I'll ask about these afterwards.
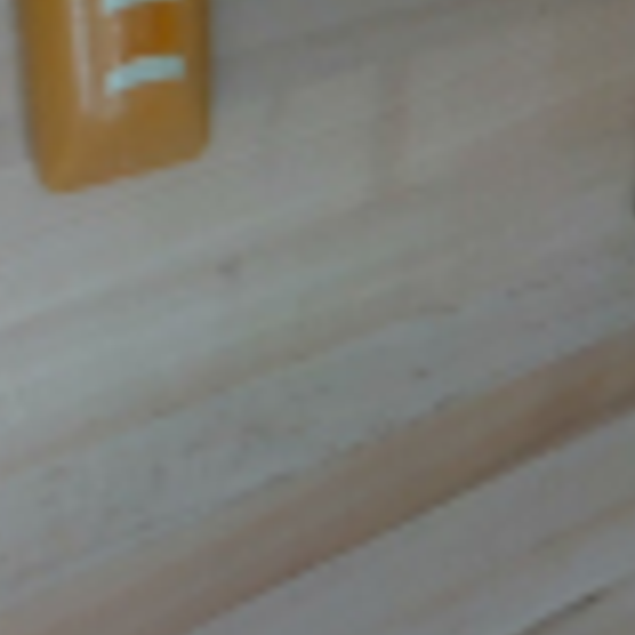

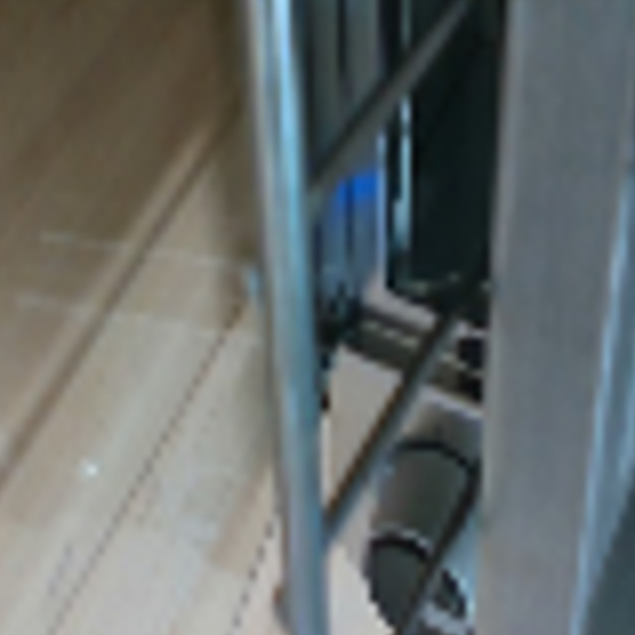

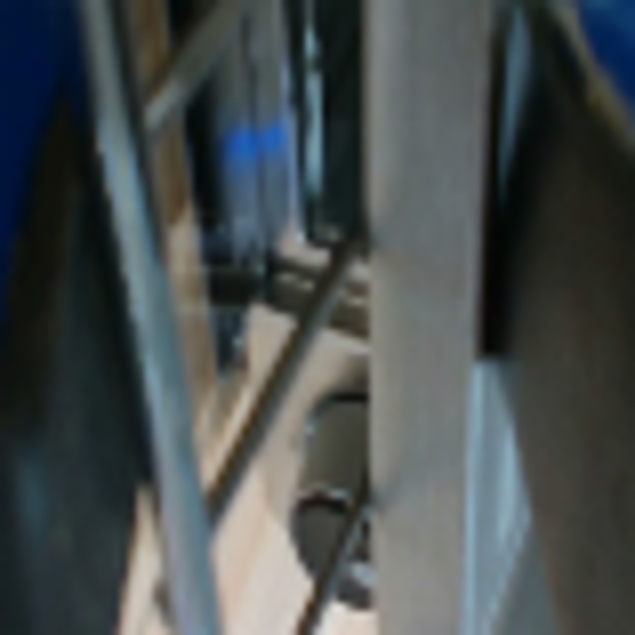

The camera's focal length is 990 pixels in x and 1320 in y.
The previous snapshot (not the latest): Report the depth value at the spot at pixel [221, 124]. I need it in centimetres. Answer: The distance between the lens and the spot at pixel [221, 124] is 21.6 cm.
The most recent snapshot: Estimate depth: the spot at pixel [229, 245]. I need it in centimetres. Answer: The distance from the camera to the spot at pixel [229, 245] comes out to 25.1 cm.
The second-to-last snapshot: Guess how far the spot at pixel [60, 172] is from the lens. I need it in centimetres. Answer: Relative to the camera, the spot at pixel [60, 172] sits at a depth of 16.8 cm.
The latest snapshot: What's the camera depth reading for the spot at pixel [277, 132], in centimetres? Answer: The camera sees the spot at pixel [277, 132] at a depth of 24.1 cm.
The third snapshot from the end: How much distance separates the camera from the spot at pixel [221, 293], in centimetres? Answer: The distance between the lens and the spot at pixel [221, 293] is 31.8 cm.
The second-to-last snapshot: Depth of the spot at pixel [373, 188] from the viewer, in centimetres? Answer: The distance from the camera to the spot at pixel [373, 188] is 24.7 cm.
